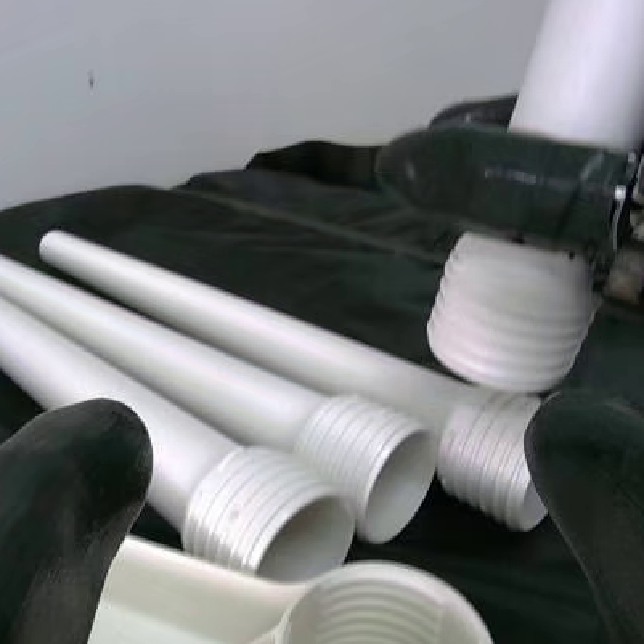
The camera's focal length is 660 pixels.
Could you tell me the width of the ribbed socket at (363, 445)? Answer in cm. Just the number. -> 5.1
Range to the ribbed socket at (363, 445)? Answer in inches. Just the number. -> 9.0
